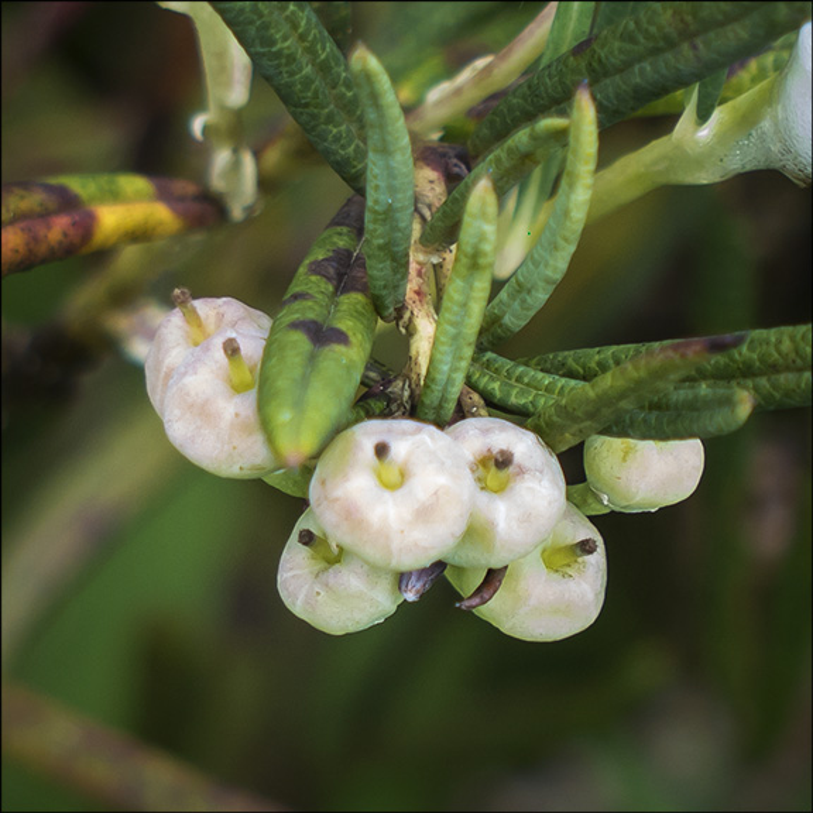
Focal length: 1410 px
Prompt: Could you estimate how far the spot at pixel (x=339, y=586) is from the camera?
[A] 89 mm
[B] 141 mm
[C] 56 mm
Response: [C] 56 mm

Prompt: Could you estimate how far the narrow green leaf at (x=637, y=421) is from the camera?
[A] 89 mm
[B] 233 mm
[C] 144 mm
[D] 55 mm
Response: [D] 55 mm

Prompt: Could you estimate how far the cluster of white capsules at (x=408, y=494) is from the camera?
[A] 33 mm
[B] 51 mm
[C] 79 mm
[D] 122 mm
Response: [B] 51 mm

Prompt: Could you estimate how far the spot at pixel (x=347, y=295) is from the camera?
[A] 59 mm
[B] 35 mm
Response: [A] 59 mm

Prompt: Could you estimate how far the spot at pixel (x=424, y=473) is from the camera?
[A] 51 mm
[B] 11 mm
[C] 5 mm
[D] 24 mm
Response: [A] 51 mm

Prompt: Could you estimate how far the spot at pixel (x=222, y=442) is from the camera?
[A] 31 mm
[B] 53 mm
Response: [B] 53 mm

